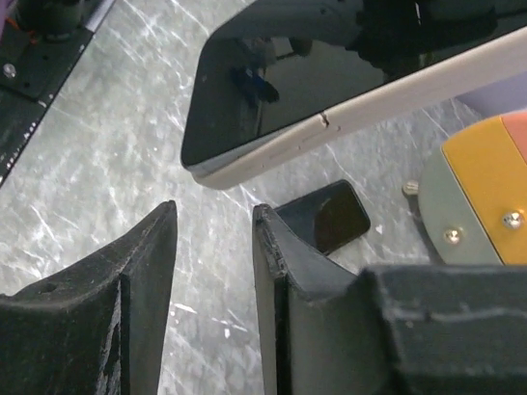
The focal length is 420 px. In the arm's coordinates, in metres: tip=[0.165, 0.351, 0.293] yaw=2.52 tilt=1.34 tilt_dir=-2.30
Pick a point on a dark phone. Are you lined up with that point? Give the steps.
Dark phone: at (324, 216)
Spot straight below the gripper: (97, 304)
Gap right in the picture: about 0.255 m
Gap up in the picture: about 0.118 m
Picture right, in the arm's axes = (cos(yaw), sin(yaw)) = (cos(2.52), sin(2.52)) = (-0.813, 0.582)
Picture up, in the arm's axes = (-sin(yaw), cos(yaw)) = (-0.582, -0.813)
Move = gap right * picture right + gap up * picture up = 0.255 * (-0.813, 0.582) + 0.118 * (-0.582, -0.813) = (-0.276, 0.052) m
Target = tip + move = (0.165, 0.351) + (-0.276, 0.052) = (-0.111, 0.403) m
Distance to move = sqrt((-0.276)^2 + 0.052^2) = 0.281 m
Lined up (within 0.02 m)? 0.281 >= 0.02, so no
